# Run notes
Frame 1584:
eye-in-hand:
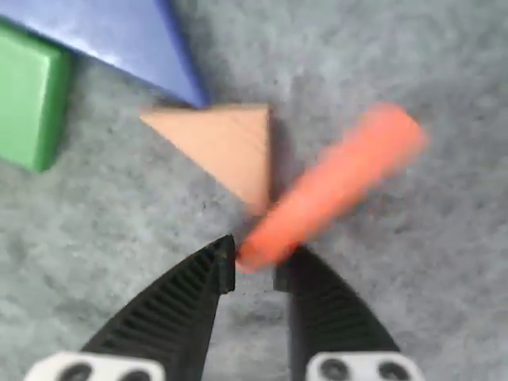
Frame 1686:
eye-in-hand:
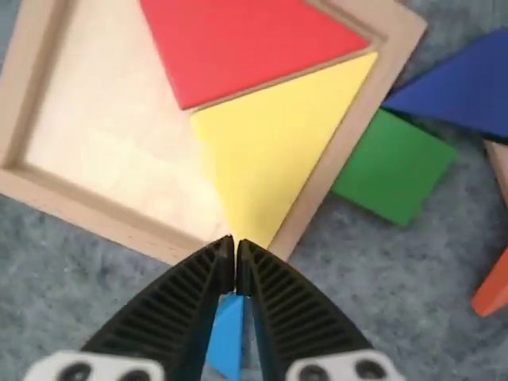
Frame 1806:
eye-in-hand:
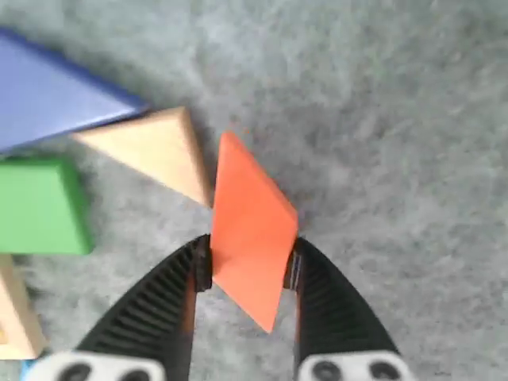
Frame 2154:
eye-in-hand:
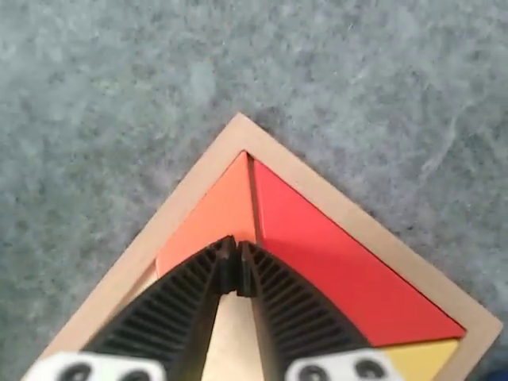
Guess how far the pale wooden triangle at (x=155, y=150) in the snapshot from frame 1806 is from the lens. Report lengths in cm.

11.3cm

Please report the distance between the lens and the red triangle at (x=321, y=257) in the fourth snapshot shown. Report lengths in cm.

12.7cm

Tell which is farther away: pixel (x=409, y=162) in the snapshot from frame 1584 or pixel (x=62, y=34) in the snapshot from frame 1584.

pixel (x=409, y=162) in the snapshot from frame 1584

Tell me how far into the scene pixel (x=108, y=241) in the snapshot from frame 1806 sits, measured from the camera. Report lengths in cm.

13.9cm

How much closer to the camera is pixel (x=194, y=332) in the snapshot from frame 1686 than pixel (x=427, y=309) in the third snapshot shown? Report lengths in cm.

5.7cm

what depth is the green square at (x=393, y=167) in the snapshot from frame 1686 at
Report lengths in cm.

13.7cm

